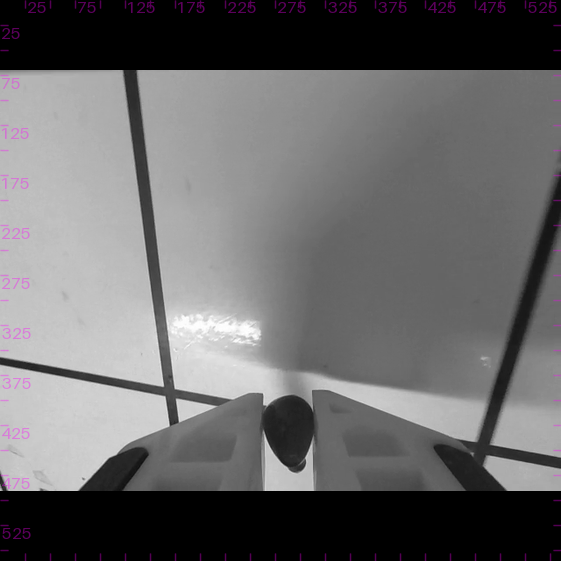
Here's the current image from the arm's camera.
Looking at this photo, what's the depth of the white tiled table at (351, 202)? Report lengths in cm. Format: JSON {"result_cm": 8.3}
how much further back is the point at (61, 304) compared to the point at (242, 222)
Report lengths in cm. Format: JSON {"result_cm": 2.6}
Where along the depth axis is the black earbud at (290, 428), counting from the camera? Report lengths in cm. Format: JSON {"result_cm": 9.0}
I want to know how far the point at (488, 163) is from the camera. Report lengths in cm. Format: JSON {"result_cm": 7.4}
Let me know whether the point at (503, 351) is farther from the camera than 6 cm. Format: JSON {"result": true}
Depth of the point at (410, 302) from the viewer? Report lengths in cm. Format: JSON {"result_cm": 8.9}
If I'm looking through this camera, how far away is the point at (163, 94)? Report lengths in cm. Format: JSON {"result_cm": 8.4}
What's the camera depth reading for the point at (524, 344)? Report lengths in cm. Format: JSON {"result_cm": 8.6}
